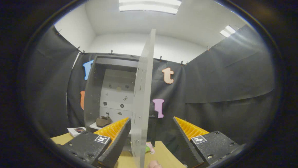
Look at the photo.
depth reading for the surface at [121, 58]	610 mm
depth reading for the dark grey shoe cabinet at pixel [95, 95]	631 mm
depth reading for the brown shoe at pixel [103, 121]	511 mm
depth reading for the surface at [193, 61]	1161 mm
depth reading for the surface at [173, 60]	1416 mm
